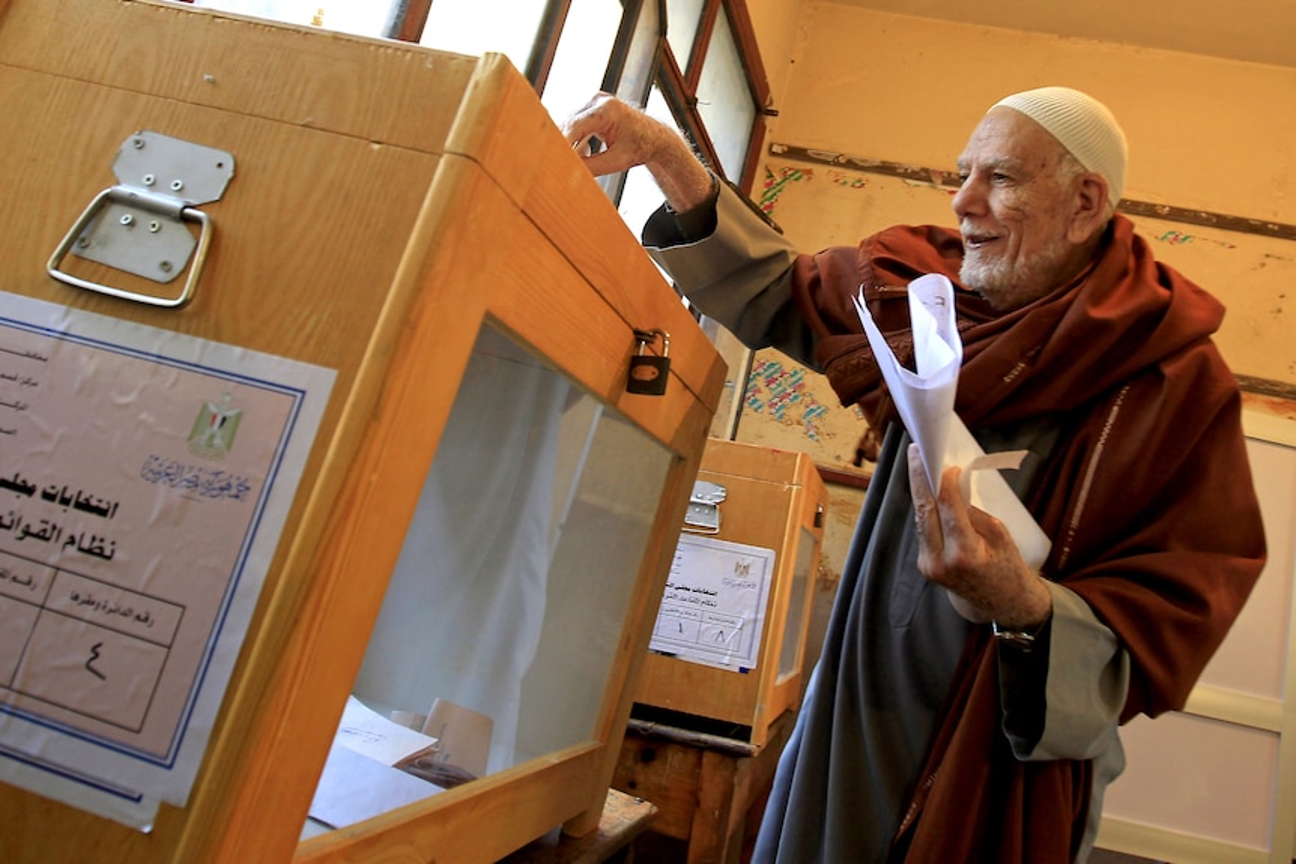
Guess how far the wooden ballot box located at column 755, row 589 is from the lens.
Approximately 228.7 cm
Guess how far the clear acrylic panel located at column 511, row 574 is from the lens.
Approximately 124.1 cm
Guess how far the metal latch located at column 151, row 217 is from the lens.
Approximately 92.0 cm
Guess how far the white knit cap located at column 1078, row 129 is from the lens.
Approximately 168.0 cm
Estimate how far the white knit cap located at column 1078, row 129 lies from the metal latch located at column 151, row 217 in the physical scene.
Approximately 116.3 cm
